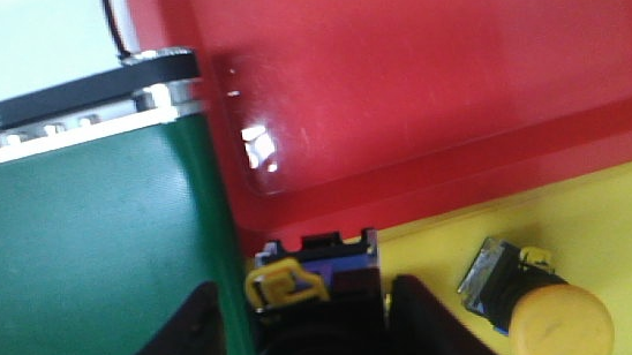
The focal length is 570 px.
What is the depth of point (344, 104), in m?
0.278
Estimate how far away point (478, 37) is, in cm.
27.6
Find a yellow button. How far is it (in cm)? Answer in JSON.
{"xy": [561, 332], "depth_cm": 21.3}
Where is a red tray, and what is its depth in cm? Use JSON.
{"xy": [414, 62], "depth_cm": 27.7}
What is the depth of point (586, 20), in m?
0.275
